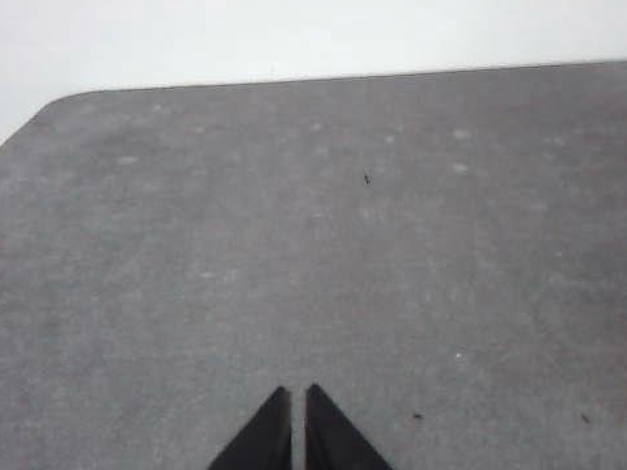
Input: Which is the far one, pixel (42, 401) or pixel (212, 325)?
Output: Pixel (212, 325)
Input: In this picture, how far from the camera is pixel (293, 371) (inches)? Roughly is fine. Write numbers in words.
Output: Twelve inches
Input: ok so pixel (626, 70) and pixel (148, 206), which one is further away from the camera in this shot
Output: Pixel (626, 70)
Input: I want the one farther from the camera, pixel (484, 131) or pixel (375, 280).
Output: Pixel (484, 131)
